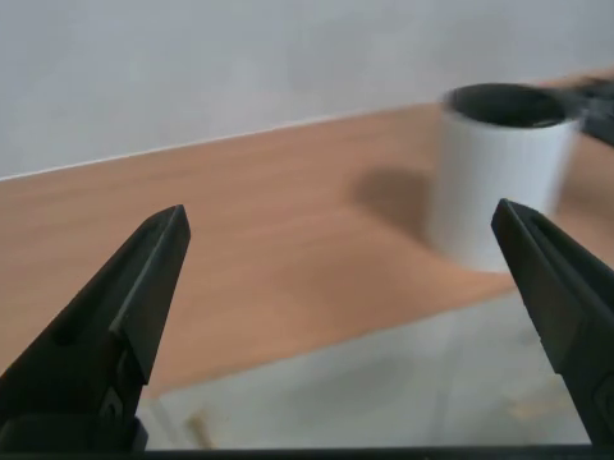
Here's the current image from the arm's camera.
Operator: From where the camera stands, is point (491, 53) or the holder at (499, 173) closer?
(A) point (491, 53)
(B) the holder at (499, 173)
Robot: (B) the holder at (499, 173)
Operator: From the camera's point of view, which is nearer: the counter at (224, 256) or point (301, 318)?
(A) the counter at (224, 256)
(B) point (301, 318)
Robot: (B) point (301, 318)
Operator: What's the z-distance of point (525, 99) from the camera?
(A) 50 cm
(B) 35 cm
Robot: (A) 50 cm
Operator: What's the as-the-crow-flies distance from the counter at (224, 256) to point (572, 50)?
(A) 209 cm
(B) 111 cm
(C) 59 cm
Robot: (B) 111 cm
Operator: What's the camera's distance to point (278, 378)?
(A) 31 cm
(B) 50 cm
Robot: (B) 50 cm
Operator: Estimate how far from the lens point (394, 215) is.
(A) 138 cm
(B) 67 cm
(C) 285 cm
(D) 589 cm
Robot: (B) 67 cm
